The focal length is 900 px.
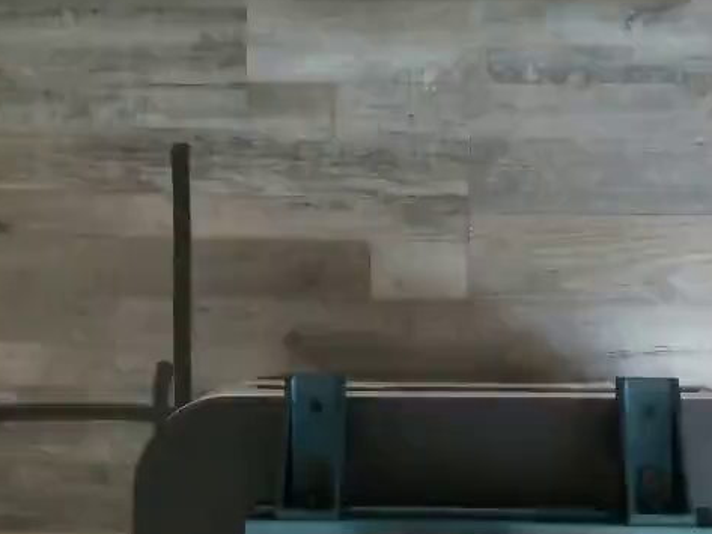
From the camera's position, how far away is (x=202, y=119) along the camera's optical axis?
101.5 centimetres

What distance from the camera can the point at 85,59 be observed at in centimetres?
102.6

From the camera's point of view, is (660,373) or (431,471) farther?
(660,373)

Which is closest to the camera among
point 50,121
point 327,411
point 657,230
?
point 327,411

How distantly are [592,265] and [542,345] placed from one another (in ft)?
0.34

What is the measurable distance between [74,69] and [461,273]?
0.48 metres

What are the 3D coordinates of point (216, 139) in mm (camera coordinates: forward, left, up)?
(1014, 154, 141)

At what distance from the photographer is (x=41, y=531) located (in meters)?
1.04

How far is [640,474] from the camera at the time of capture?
0.58 meters

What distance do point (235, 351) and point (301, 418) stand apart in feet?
1.33

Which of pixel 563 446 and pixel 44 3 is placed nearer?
pixel 563 446

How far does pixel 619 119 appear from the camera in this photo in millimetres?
971

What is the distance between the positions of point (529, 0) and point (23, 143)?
57.8 centimetres

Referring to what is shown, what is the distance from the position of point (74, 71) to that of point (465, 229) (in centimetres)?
46.5

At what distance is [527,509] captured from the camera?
621 millimetres

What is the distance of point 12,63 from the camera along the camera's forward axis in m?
1.03

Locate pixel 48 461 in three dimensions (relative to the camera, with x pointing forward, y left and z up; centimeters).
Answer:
(103.8, 33.9, -21.5)

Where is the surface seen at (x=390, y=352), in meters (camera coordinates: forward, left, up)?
(0.997, -0.038, -0.094)

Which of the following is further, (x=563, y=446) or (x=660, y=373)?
(x=660, y=373)

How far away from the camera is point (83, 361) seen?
1.03m

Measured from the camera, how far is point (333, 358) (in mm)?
1004

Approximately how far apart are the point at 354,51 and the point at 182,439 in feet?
1.68

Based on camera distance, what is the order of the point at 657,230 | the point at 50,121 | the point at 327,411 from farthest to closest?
the point at 50,121, the point at 657,230, the point at 327,411
